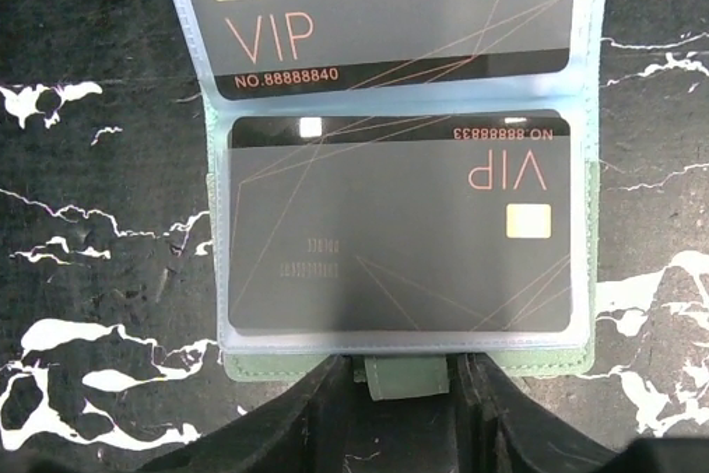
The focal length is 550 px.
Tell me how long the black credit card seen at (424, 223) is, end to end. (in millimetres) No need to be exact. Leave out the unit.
82

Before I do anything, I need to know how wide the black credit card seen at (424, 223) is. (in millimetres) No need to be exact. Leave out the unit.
50

